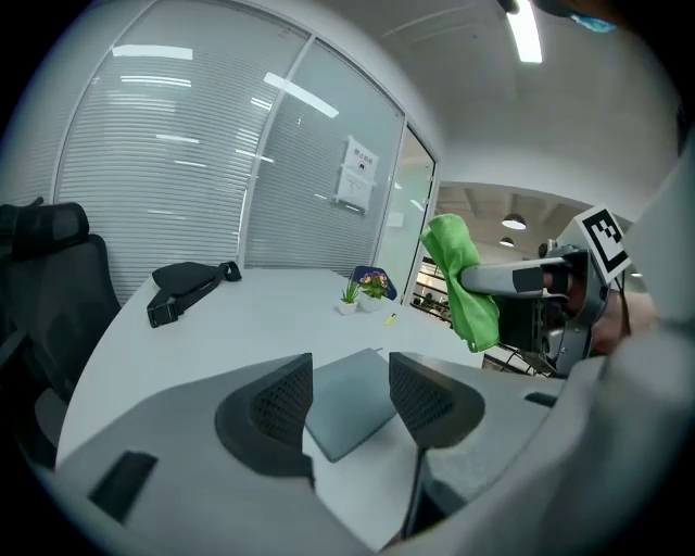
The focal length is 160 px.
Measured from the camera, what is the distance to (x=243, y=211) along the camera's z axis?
0.705 meters

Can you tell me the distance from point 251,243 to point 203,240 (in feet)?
0.798

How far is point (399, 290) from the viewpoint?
2188 millimetres

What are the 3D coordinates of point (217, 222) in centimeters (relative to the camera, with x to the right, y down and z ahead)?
(-63.1, -25.4, 64.5)

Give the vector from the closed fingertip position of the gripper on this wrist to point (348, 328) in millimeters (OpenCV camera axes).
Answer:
(-10, 105, 358)

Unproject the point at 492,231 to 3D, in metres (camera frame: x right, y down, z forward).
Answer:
(3.690, -1.106, 3.346)

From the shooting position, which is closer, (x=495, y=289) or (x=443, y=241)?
(x=495, y=289)

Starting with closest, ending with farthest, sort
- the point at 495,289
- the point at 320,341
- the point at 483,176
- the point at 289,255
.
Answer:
the point at 495,289
the point at 320,341
the point at 289,255
the point at 483,176

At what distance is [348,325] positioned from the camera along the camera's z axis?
486mm

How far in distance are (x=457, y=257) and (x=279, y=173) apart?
954mm

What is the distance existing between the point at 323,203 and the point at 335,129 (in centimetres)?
51.3

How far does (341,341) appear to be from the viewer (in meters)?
0.400

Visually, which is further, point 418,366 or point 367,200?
point 367,200

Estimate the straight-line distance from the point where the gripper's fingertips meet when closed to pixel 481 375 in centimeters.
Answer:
7.7

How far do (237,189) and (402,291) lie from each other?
2164mm

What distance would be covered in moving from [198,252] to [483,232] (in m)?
5.201

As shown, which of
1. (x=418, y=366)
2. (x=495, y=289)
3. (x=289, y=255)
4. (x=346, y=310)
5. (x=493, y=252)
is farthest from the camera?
(x=493, y=252)

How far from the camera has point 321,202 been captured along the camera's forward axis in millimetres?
997

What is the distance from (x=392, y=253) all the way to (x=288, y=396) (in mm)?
1857

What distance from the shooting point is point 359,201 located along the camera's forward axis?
1190 millimetres

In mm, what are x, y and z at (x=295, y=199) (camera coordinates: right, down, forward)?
(-308, -440, 880)

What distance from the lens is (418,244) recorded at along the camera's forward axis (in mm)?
2133

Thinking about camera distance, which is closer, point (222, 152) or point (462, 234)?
point (462, 234)

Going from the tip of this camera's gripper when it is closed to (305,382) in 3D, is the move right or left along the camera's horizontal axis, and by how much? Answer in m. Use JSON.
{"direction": "left", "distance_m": 0.032}

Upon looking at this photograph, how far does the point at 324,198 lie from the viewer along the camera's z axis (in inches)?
39.17

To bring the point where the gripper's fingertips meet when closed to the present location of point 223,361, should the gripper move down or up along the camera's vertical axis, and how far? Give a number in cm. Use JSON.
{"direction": "down", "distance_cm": 10.9}

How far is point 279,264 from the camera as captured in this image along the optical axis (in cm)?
94.1
